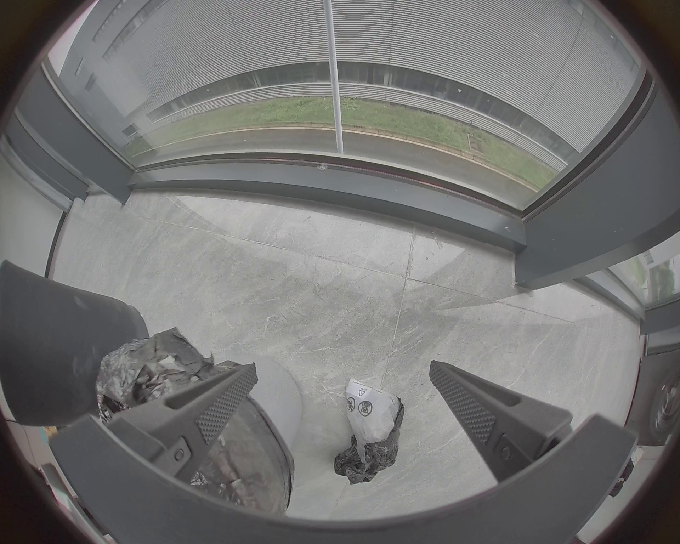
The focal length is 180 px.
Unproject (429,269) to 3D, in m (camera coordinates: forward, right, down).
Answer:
(0.325, 0.169, -0.007)

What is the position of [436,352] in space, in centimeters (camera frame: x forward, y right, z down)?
(29.3, 17.6, 14.3)

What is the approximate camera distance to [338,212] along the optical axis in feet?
1.20

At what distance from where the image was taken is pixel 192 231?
39.0 centimetres

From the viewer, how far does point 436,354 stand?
29.3 centimetres

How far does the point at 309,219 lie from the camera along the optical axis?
14.43 inches

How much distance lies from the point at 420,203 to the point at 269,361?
40.2 cm

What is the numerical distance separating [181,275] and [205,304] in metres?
0.12

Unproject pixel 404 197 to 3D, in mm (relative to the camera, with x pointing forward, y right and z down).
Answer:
(318, 124, -141)

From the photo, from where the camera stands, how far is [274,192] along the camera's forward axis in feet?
1.25

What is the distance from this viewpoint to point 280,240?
1.182ft

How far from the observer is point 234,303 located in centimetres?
33.5

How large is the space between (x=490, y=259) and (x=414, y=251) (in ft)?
0.58

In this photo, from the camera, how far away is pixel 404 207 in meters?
0.32

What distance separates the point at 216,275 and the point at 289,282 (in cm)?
17.3

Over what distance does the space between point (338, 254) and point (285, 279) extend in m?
0.11

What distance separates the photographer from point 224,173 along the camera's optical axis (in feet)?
1.23

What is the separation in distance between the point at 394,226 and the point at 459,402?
1.080 ft
